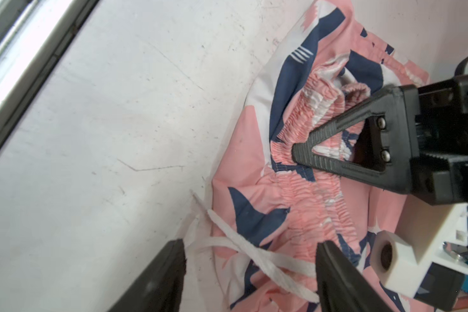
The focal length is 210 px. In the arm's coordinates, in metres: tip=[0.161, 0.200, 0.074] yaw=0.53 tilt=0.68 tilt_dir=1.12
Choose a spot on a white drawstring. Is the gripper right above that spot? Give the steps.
White drawstring: pixel (247, 248)
Going straight down, the gripper lands at: (205, 199)
Offset right in the picture ≈ 0.014 m
Offset up in the picture ≈ -0.020 m
Picture right, in the arm's axes = (cos(yaw), sin(yaw)) = (cos(0.53), sin(0.53)) = (0.863, 0.506)
Picture up, in the arm's axes = (-sin(yaw), cos(yaw)) = (-0.506, 0.863)
Move = offset right * picture right + offset up * picture up = 0.014 * (0.863, 0.506) + (-0.020) * (-0.506, 0.863) = (0.022, -0.010) m
New position = tip + move = (0.161, 0.200) + (0.022, -0.010) = (0.183, 0.190) m
Length of the move = sqrt(0.022^2 + (-0.010)^2) = 0.024 m
Lined up (within 0.02 m)? 0.024 >= 0.02, so no
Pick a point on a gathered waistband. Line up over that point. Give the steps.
Gathered waistband: pixel (307, 205)
Going straight down, the gripper lands at: (205, 199)
Offset right in the picture ≈ 0.061 m
Offset up in the picture ≈ -0.005 m
Picture right, in the arm's axes = (cos(yaw), sin(yaw)) = (cos(0.53), sin(0.53)) = (0.863, 0.506)
Picture up, in the arm's axes = (-sin(yaw), cos(yaw)) = (-0.506, 0.863)
Move = offset right * picture right + offset up * picture up = 0.061 * (0.863, 0.506) + (-0.005) * (-0.506, 0.863) = (0.055, 0.027) m
New position = tip + move = (0.161, 0.200) + (0.055, 0.027) = (0.216, 0.227) m
Length of the move = sqrt(0.055^2 + 0.027^2) = 0.061 m
Lined up before moving (within 0.02 m)? 0.061 >= 0.02, so no
